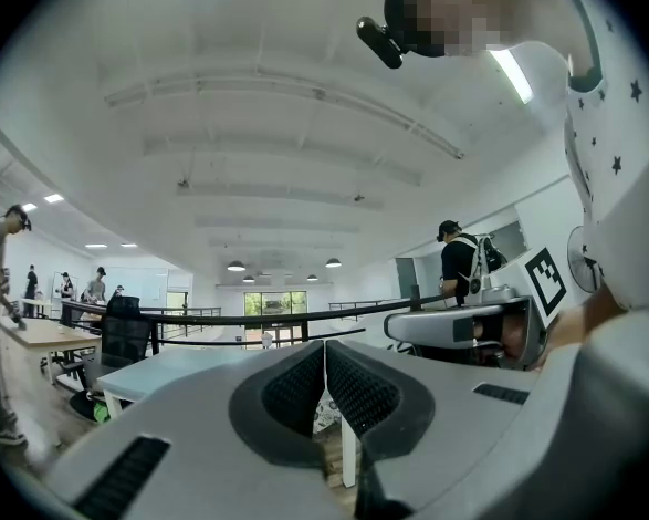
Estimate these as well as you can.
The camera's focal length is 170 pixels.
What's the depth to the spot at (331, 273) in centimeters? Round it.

752

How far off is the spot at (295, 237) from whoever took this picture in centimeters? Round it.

582

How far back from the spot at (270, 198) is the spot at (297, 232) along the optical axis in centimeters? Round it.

169

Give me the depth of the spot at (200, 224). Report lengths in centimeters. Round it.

416

